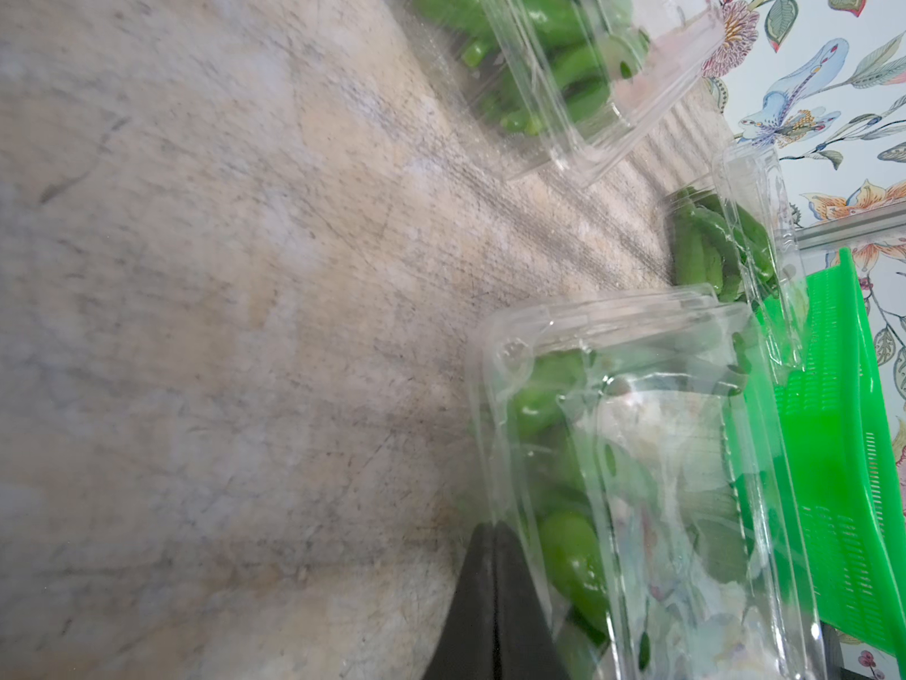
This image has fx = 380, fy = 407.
<question>Side of the green basket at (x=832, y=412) with respect to the end effector: left or right? Answer in a sentence.</question>
<answer>To line up with the green basket, the gripper must shift right.</answer>
